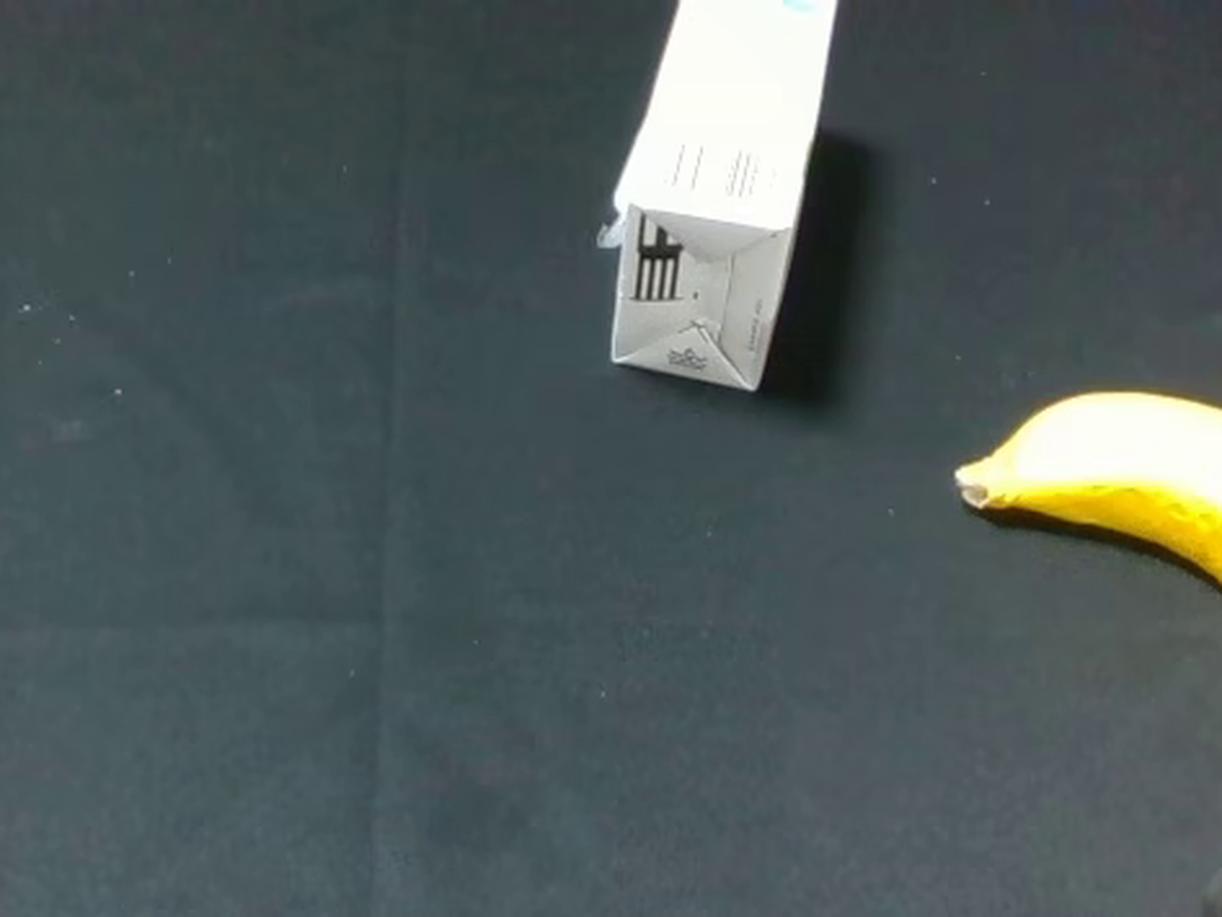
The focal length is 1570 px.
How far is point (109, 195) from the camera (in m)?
0.474
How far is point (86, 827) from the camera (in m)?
0.372
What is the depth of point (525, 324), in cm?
45.0
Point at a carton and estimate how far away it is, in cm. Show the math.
Location: (711, 207)
Endpoints: (625, 161), (802, 198)
Apparent span = √((802 − 625)² + (198 − 161)²) = 181 px
Physical span ≈ 4.5 cm
Distance = focal length × physical span ÷ apparent span = 1570 × 4.5 ÷ 181 = 39.0 cm
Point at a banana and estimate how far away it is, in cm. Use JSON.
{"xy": [1150, 492], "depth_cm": 39.4}
